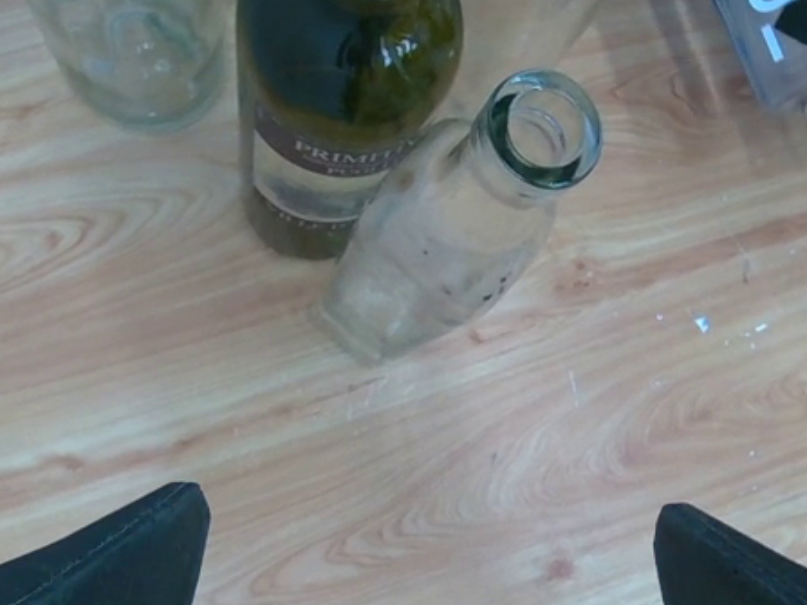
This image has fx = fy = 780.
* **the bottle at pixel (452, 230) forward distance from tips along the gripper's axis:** 10.2 cm
